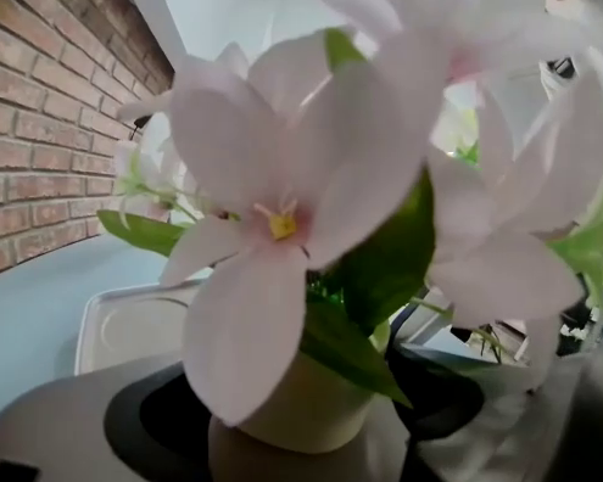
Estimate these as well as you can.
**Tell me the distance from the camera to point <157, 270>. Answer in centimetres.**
about 26.1 cm

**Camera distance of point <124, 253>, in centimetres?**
about 30.0 cm

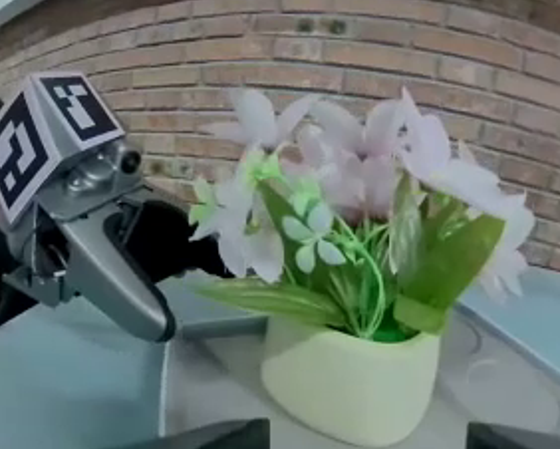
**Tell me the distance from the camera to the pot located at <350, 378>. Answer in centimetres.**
about 15.0 cm

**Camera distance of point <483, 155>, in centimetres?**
about 52.1 cm

